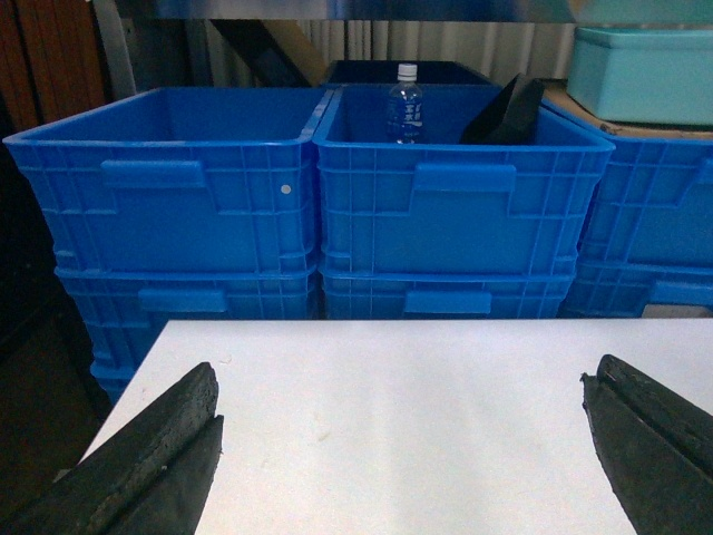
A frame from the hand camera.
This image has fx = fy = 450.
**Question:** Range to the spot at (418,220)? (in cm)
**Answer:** Estimated at 50.0 centimetres.

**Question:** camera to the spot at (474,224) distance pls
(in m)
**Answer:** The depth is 0.503 metres.

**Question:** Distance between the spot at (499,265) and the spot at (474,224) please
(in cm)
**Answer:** Around 6.5 centimetres, point to point.

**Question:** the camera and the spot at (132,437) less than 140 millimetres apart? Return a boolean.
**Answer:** true

